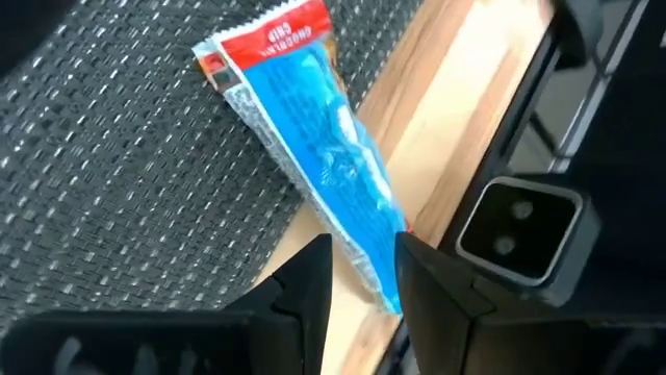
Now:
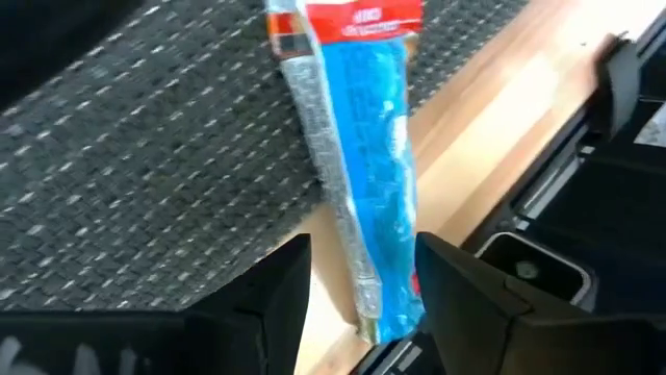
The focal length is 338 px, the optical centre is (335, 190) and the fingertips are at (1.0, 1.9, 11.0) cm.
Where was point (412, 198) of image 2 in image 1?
[381, 175]
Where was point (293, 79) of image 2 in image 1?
[236, 105]
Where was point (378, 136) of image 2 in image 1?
[322, 131]
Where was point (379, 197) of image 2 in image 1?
[343, 183]
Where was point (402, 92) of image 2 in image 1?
[334, 85]
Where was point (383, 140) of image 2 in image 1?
[330, 132]
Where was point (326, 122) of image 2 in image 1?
[272, 133]
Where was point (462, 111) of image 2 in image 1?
[415, 80]
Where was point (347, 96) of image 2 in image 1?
[281, 106]
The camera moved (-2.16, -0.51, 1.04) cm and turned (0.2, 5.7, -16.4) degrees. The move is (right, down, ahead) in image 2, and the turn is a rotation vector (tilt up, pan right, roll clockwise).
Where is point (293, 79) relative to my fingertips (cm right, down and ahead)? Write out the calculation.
Match in image 1: (236, 105)
Lens distortion: small
With the camera's turn undone = (236, 105) rotated by (-0.2, -5.7, 16.4) degrees = (228, 74)
Shift in x = 228 - 293 = -65 px
Pixels from centre = 228 - 335 = -107 px
Depth = (focal length · move right - pixels from centre · move ahead) / shift = (338 · (-2.16) - (-107) · 1.04) / (-65) = (-730.08 - (-111.28)) / (-65) = -618.8 / (-65) = 9.5 cm
Right of the camera = (x - centre x) · depth / focal length = (293 - 335) · 9.5 / 338 = -1.2 cm
Down from the camera = (y - centre y) · depth / focal length = (79 - 190) · 9.5 / 338 = -3.1 cm
From the fingertips = (right, down, depth) - fingertips = (-1.2, -3.1, 9.5) - (1.0, 1.9, 11.0) = (-2.2, -5.0, -1.5) cm
Between the fingers? no
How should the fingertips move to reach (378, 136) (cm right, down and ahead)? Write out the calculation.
Match in image 1: (322, 131)
Lens distortion: small
With the camera's turn undone = (322, 131) rotated by (-0.2, -5.7, 16.4) degrees = (306, 126)
Shift in x = 306 - 378 = -72 px
Pixels from centre = 306 - 335 = -29 px
Depth = (focal length · move right - pixels from centre · move ahead) / shift = (338 · (-2.16) - (-29) · 1.04) / (-72) = (-730.08 - (-30.16)) / (-72) = -699.92 / (-72) = 9.7 cm
Right of the camera = (x - centre x) · depth / focal length = (378 - 335) · 9.7 / 338 = 1.2 cm
Down from the camera = (y - centre y) · depth / focal length = (136 - 190) · 9.7 / 338 = -1.5 cm
From the fingertips = (right, down, depth) - fingertips = (1.2, -1.5, 9.7) - (1.0, 1.9, 11.0) = (0.2, -3.4, -1.3) cm
Between the fingers? no
